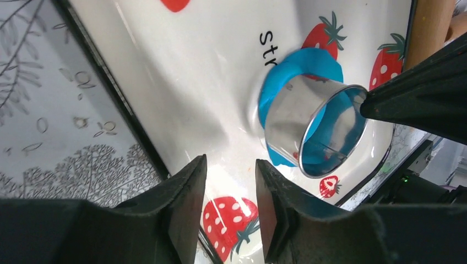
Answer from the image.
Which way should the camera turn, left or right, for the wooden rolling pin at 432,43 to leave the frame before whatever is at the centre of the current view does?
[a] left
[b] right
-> [a]
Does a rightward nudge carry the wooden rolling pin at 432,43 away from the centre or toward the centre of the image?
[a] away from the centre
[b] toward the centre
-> [a]
